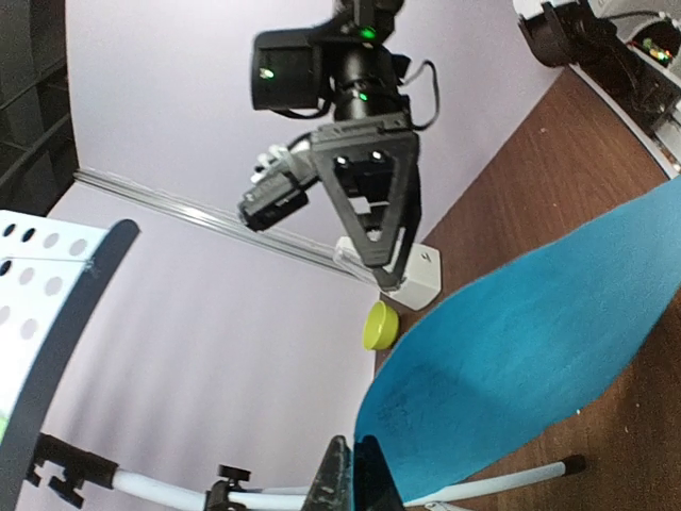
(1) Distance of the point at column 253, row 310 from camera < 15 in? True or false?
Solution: false
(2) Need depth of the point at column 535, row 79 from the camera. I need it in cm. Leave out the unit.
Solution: 53
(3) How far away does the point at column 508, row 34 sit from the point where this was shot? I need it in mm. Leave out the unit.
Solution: 482
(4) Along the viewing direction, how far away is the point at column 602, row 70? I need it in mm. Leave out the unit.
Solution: 306
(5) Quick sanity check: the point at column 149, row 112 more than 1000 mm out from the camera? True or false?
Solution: false
